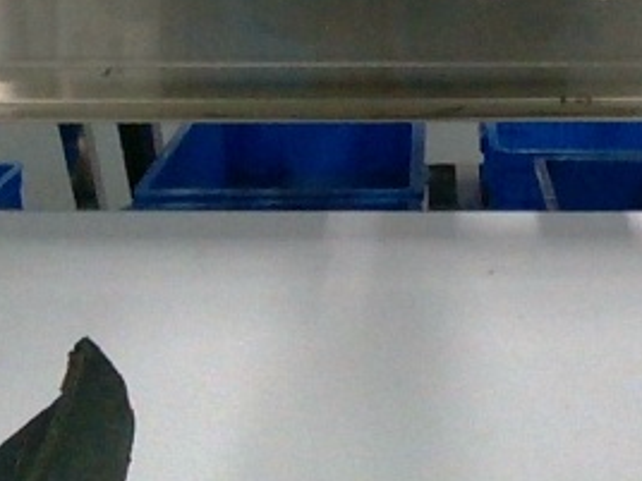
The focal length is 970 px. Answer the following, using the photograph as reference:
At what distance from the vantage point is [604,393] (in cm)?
45.6

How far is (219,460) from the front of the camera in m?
0.443

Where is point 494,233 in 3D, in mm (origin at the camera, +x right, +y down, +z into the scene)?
(104, -5, 572)

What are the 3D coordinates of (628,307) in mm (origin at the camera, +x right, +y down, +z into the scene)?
(166, 36, 508)

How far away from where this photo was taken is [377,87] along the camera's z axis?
516 mm

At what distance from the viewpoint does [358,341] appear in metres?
0.502

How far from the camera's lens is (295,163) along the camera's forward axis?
1.633 metres

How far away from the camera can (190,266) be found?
56.5 cm

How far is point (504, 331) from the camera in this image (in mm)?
499

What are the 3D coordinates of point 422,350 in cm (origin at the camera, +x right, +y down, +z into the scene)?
(5.2, 5.5, 49.3)

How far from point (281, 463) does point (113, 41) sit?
0.235 m

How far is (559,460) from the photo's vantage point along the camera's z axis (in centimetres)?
42.5

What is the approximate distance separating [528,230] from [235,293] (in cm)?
17.5

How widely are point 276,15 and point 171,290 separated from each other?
0.163m

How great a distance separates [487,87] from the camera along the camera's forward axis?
50.9 centimetres
